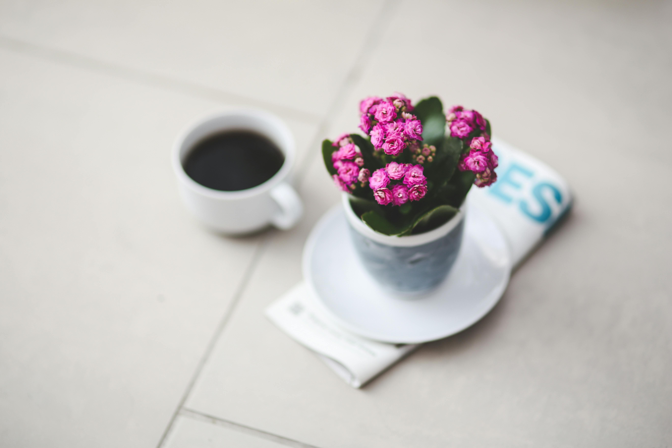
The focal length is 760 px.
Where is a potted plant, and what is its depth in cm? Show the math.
Position in the image: (409, 185)
Edge pixels: (396, 291), (423, 99)
Size in the image = √((423 − 396)² + (291 − 99)²) = 194 px
Real size ≈ 12.6 cm
Depth = focal length × real size / size in the image = 760 × 12.6 / 194 = 49.4 cm
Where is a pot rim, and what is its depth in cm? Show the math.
Position in the image: (396, 238)
Edge pixels: (347, 221), (456, 226)
Size in the image = √((456 − 347)² + (226 − 221)²) = 109 px
Real size ≈ 7.2 cm
Depth = focal length × real size / size in the image = 760 × 7.2 / 109 = 50.2 cm
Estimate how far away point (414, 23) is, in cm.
77.9
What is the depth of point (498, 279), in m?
0.576
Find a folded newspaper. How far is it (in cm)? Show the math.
Position in the image: (507, 206)
Edge pixels: (311, 348), (558, 177)
Size in the image = √((558 − 311)² + (348 − 177)²) = 300 px
Real size ≈ 24.0 cm
Depth = focal length × real size / size in the image = 760 × 24.0 / 300 = 60.8 cm
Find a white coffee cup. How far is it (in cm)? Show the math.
Position in the image: (240, 201)
Edge pixels: (204, 117), (281, 228)
Size in the image = √((281 − 204)² + (228 − 117)²) = 135 px
Real size ≈ 10.6 cm
Depth = focal length × real size / size in the image = 760 × 10.6 / 135 = 59.7 cm
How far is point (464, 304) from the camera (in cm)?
56.8
